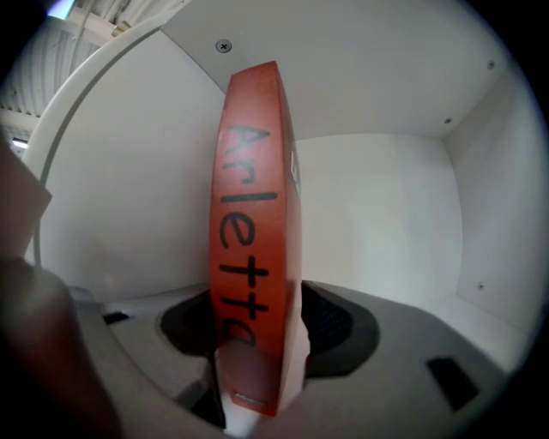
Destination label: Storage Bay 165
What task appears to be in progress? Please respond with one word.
Gripping
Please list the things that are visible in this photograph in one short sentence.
A red book-like object with lettering on its spine, dark gripper pads, white panels with screws, and part of a ceiling are visible.
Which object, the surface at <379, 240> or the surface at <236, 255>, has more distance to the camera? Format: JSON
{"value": "surface at <379, 240>"}
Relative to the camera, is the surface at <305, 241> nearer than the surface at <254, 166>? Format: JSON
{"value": false}
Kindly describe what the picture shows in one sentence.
A red book-like object marked "Arletta" is held upright between dark gripper pads in front of a white, box-like compartment.
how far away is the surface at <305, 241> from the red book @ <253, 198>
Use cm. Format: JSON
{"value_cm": 15.5}
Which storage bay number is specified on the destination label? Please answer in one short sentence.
The destination label specifies storage bay 165.
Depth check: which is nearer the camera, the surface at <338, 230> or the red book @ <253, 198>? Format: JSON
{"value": "red book @ <253, 198>"}
